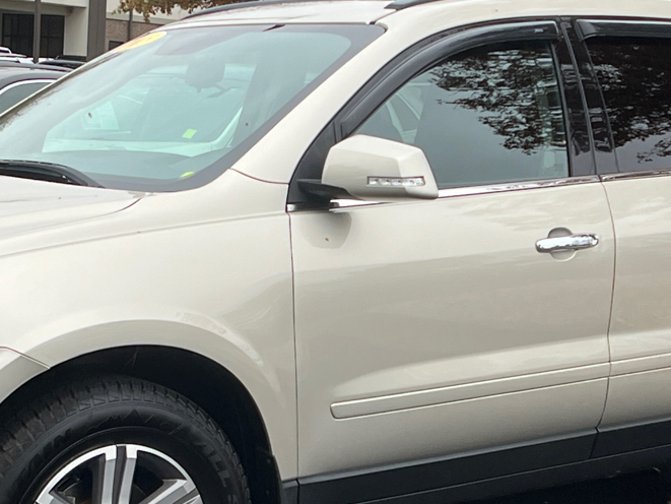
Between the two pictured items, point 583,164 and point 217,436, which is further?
point 583,164

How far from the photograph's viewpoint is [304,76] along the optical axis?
4189mm

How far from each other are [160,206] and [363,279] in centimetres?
59

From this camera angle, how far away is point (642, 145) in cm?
472

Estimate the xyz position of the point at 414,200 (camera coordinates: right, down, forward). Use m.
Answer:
(0.22, -0.14, 4.10)

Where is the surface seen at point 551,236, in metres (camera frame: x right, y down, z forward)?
(0.63, -0.04, 4.35)

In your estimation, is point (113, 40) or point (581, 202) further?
point (113, 40)

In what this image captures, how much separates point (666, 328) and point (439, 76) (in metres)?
1.11

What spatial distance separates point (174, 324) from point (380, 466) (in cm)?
84

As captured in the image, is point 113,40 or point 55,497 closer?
point 55,497

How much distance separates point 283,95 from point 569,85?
99 centimetres

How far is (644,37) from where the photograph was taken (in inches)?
192

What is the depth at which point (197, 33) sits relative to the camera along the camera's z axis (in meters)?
4.82

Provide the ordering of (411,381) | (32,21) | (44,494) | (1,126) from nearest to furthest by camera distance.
(44,494) → (411,381) → (1,126) → (32,21)

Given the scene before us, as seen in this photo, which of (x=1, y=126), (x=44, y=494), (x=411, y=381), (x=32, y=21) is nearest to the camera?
(x=44, y=494)

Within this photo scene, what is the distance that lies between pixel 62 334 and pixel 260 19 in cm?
172

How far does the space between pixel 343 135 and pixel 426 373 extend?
2.28 ft

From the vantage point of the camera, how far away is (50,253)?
3.45 meters

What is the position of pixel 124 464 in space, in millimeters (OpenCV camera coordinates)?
(-513, 517, 3510)

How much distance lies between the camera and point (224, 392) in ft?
12.5

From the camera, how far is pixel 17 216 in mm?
3614

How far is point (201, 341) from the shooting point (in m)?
3.60

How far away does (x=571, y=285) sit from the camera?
4391mm
